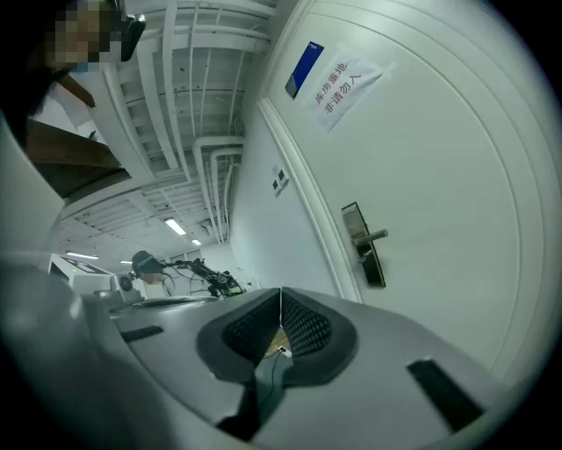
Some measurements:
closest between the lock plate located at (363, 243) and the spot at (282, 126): the lock plate located at (363, 243)
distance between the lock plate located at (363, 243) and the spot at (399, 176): 263 mm
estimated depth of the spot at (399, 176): 279 mm
